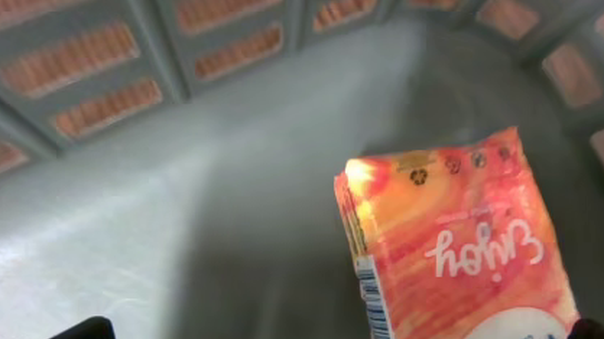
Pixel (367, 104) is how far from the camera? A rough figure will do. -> 0.15 m
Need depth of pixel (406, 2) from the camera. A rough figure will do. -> 0.15 m
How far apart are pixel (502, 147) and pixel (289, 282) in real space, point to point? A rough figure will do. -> 0.07 m
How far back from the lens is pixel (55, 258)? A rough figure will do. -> 0.13 m
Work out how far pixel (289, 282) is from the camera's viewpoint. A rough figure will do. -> 0.14 m
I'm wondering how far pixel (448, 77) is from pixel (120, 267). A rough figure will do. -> 0.12 m
